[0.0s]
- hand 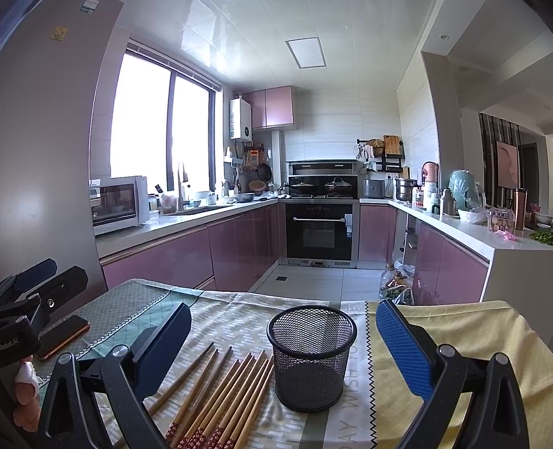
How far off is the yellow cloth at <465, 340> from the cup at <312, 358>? 29.0 cm
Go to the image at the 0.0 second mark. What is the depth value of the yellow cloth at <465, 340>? 23.2 cm
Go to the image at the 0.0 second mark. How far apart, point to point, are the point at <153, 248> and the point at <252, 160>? 227.2 cm
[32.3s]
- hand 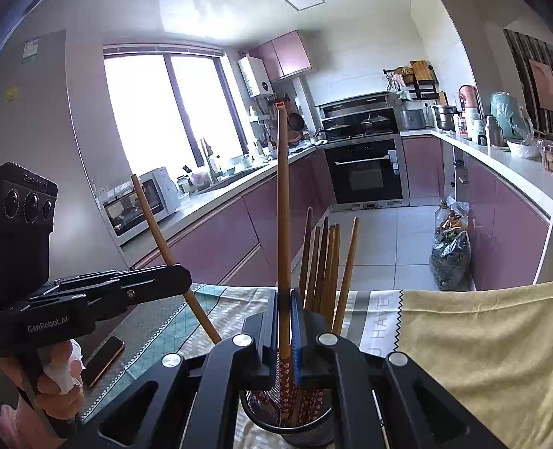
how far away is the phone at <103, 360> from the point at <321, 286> 50.9 cm
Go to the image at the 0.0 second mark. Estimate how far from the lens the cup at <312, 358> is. 16.4 cm
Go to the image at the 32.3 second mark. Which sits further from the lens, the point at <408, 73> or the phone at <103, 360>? the point at <408, 73>
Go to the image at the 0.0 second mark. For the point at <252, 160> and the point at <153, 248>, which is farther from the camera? the point at <252, 160>
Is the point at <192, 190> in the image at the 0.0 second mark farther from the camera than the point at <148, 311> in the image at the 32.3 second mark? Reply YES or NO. YES
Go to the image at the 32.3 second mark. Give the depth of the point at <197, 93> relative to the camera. 186.7 cm
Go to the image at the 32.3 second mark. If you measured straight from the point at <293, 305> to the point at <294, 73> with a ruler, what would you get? 283.8 cm
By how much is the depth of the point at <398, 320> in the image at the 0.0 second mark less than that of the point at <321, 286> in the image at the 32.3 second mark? 8.5 cm
